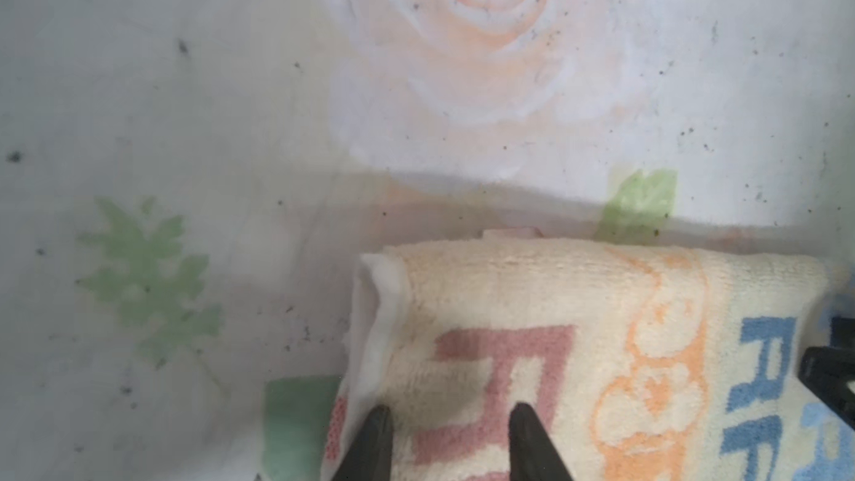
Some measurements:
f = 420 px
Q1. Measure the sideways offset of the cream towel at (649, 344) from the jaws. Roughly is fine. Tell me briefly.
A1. About 64 mm right.

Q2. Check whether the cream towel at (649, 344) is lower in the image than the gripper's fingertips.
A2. No.

